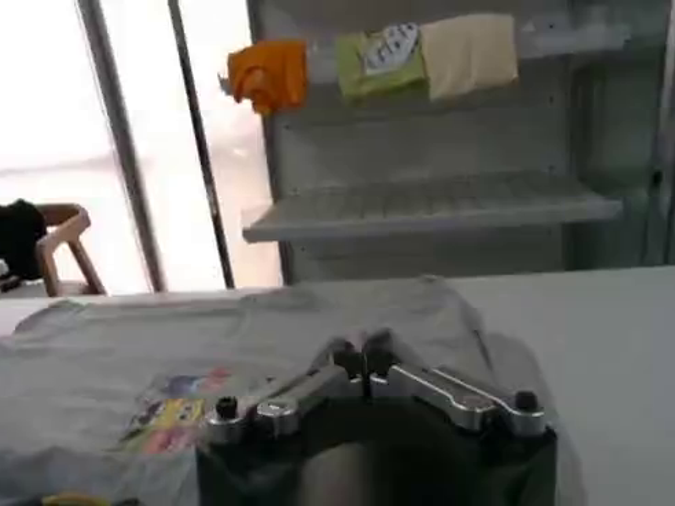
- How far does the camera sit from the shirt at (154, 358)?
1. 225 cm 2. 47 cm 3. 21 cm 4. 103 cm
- 2
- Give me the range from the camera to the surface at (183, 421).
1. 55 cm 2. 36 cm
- 2
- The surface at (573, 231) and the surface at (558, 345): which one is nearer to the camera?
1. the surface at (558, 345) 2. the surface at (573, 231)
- 1
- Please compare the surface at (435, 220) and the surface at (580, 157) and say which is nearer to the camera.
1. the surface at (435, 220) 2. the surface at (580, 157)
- 1
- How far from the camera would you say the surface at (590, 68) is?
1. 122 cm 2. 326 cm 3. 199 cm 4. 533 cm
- 1
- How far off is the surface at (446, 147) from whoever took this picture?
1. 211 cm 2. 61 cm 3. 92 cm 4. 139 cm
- 4
